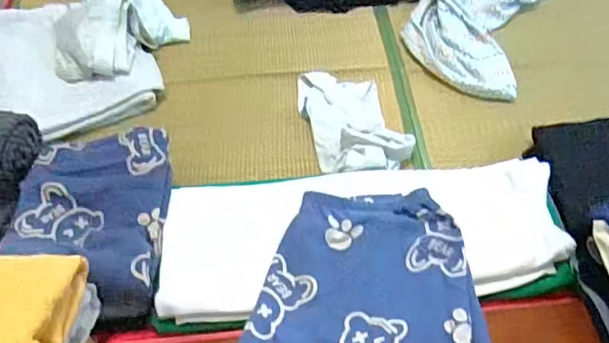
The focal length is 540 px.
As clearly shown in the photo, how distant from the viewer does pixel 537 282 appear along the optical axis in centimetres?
66.0

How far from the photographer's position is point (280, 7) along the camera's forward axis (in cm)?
111.7

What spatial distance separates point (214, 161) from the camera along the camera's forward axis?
0.843 metres

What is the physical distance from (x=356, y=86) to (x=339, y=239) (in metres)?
0.356

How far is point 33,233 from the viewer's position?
68.6cm

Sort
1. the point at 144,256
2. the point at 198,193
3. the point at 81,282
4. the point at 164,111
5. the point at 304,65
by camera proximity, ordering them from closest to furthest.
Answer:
the point at 81,282 < the point at 144,256 < the point at 198,193 < the point at 164,111 < the point at 304,65

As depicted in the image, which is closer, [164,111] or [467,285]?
[467,285]

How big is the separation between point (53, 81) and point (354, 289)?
65.3cm

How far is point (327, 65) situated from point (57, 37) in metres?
0.460

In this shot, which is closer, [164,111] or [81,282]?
[81,282]

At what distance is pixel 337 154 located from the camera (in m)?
0.825

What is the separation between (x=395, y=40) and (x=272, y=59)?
0.232m

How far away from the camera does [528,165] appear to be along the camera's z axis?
73.1 centimetres

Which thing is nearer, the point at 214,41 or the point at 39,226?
the point at 39,226

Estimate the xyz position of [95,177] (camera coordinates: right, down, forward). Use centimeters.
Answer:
(-26.8, 0.7, 73.2)

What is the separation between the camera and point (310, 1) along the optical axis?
1.115 metres

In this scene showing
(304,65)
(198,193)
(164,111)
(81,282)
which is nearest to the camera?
(81,282)

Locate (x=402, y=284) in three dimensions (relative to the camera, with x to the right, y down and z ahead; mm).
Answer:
(115, 132, 630)

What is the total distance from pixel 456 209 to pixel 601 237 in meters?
0.200

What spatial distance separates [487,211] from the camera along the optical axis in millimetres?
709

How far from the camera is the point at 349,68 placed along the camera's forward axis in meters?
0.980

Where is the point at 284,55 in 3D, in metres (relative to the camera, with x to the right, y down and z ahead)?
(-0.035, -0.214, 1.018)

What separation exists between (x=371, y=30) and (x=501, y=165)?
43.1 centimetres
